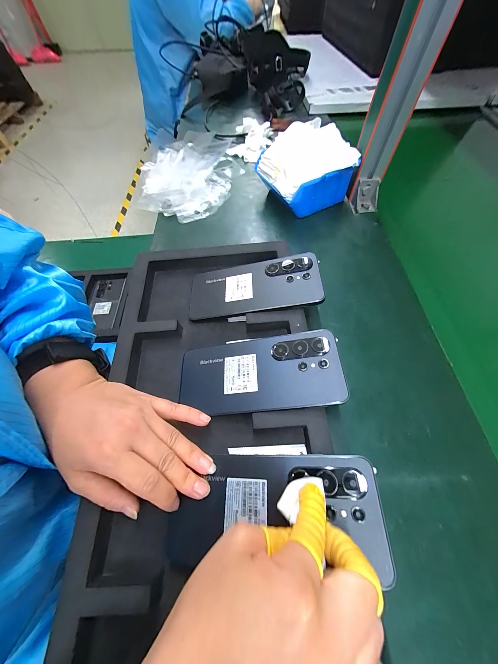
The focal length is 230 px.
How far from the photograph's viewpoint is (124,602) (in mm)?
166

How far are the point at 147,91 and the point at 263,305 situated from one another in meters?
1.71

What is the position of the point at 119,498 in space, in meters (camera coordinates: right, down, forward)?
(-0.106, 0.135, 0.188)

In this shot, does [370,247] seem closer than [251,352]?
No

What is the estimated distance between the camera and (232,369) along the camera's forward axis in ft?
0.81

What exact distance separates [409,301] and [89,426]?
0.38 meters

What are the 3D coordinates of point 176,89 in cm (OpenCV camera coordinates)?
(-33.7, -113.1, 107.8)

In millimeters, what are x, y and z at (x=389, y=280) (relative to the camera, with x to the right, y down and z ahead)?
(199, -73, 327)

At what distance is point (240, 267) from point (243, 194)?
0.723ft

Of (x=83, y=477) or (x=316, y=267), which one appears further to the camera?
(x=316, y=267)

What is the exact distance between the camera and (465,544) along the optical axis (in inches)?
7.49

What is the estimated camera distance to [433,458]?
0.22 metres

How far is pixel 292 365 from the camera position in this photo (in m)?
0.23

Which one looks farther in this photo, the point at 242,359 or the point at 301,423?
the point at 242,359

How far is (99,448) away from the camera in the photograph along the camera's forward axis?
0.17m

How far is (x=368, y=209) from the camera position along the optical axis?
399 millimetres

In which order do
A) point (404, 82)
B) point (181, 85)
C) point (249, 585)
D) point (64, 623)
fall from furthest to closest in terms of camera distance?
point (181, 85), point (404, 82), point (64, 623), point (249, 585)

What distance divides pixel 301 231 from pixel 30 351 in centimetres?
38.7

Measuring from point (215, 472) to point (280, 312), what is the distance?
0.18 metres

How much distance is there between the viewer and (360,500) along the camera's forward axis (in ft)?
0.57

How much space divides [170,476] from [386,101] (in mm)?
483

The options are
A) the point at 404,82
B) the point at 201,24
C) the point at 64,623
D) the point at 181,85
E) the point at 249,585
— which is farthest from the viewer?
the point at 181,85

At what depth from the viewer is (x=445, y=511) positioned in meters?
0.20
